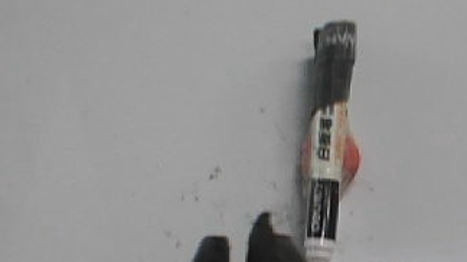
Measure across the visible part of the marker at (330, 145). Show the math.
Physical size ≈ 11.6 cm
Edge pixels: (330, 22), (330, 258)
Size in pixels = 258 − 22 = 236 px
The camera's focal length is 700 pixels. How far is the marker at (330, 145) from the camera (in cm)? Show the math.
Depth = focal length × physical size / size in pixels = 700 × 11.6 / 236 = 34.4 cm
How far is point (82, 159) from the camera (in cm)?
36.9
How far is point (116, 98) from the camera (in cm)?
37.7
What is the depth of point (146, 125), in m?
0.373
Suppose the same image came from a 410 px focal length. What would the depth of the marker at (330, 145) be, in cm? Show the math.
Depth = focal length × physical size / size in pixels = 410 × 11.6 / 236 = 20.2 cm
